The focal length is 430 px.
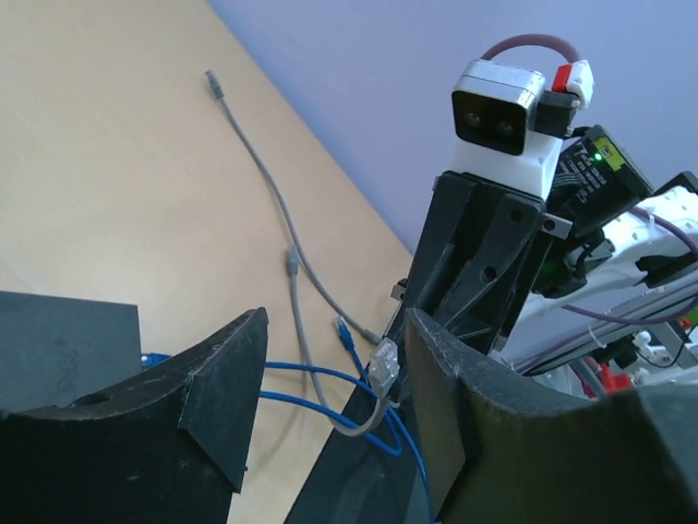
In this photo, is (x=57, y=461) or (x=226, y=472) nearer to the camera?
(x=57, y=461)

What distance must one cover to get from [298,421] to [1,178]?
1.084 feet

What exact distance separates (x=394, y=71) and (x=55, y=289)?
2.063 feet

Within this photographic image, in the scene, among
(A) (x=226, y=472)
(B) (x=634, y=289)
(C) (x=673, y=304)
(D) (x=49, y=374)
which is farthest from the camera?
(B) (x=634, y=289)

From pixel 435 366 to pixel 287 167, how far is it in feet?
2.035

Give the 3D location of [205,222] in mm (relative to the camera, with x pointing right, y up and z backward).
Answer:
(-165, 52, -479)

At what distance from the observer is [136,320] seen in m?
0.329

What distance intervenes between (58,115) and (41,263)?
173mm

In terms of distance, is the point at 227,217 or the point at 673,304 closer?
the point at 227,217

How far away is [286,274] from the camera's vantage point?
1.757 ft

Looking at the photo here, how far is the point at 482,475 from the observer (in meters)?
0.066

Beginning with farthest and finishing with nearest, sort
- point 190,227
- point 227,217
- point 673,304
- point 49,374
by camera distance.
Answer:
point 673,304 > point 227,217 > point 190,227 > point 49,374

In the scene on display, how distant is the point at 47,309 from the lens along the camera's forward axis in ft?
0.939

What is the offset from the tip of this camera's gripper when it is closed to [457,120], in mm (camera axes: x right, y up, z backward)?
(63, 97, -83)

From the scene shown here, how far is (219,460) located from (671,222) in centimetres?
48.1

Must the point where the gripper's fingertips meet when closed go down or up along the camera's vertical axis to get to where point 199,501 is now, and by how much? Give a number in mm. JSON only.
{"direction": "down", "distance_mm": 31}

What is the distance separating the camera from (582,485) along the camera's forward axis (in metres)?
0.044

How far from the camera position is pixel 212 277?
0.442m

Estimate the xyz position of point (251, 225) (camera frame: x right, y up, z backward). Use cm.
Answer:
(-12.6, 5.4, -53.4)

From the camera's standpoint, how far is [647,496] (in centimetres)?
3.4

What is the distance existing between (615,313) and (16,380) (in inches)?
34.27

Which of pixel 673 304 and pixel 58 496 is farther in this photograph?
pixel 673 304

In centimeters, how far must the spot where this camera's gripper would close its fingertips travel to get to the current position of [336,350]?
38.7

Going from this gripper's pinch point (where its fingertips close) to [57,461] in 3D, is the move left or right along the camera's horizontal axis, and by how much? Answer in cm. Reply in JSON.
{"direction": "left", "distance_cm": 2.9}

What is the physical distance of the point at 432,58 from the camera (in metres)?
0.714

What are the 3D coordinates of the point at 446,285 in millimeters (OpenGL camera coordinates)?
(55, -10, -249)

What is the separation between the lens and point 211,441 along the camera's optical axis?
0.302 feet
